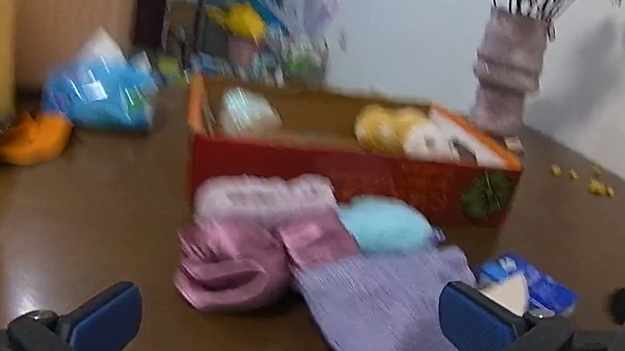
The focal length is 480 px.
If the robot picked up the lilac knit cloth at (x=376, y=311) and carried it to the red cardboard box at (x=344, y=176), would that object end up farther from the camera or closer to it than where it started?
Farther

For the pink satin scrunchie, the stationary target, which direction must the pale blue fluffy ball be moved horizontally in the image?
Left

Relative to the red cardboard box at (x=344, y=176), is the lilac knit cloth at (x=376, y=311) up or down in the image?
Down

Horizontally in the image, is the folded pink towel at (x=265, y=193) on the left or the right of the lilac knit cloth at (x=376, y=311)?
Left

